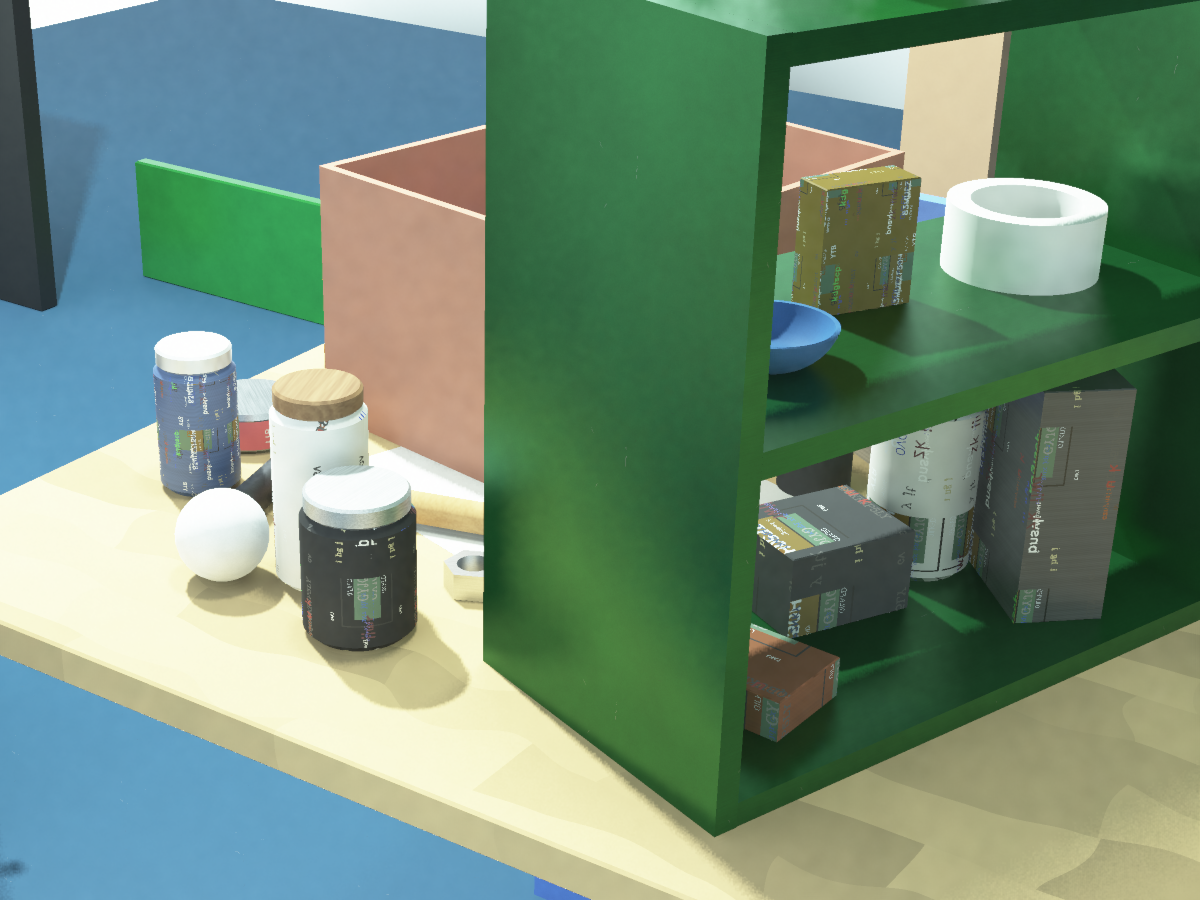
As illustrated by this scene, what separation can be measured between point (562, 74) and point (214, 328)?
3.32 m

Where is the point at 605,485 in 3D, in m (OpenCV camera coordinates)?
(0.003, 0.021, 1.142)

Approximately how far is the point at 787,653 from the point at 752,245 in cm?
34.8

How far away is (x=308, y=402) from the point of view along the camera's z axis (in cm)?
132.2

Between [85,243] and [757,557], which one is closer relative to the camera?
[757,557]

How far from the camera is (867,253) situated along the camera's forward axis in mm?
1231

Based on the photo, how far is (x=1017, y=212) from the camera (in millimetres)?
1355

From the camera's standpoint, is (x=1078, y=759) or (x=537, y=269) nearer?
(x=537, y=269)

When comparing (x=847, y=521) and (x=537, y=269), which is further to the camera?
(x=847, y=521)

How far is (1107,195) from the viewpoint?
137.4 cm

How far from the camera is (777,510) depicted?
1.35m

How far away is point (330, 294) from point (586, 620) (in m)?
0.54

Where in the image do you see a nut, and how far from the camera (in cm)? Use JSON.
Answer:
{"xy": [464, 575], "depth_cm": 137.4}

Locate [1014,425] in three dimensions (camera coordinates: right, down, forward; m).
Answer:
(0.282, -0.017, 1.325)

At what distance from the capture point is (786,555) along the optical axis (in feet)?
4.25

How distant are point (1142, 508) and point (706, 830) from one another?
467 mm

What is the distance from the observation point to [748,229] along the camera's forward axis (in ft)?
3.23

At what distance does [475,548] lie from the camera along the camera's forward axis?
1.46 metres
